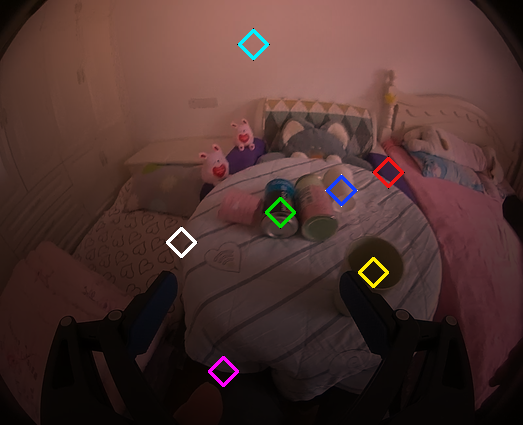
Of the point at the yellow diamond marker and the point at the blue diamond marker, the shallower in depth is the point at the yellow diamond marker.
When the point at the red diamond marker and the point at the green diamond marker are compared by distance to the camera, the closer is the point at the green diamond marker.
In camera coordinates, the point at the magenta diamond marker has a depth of 32.3 centimeters.
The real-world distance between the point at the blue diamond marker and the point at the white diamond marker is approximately 34.7 centimeters.
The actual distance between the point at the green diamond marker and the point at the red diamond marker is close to 79.1 centimeters.
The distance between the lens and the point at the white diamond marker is 39.2 centimeters.
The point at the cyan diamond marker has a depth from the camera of 94.6 centimeters.
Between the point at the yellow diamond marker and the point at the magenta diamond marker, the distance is 34.7 centimeters.
